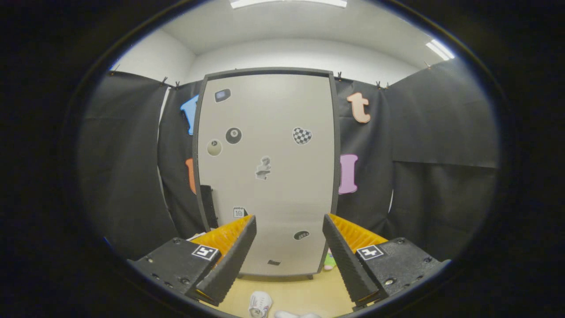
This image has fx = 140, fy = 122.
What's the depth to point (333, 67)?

1034 millimetres

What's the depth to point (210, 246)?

77 millimetres

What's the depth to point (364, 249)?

67 millimetres

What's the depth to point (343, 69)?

1035 millimetres

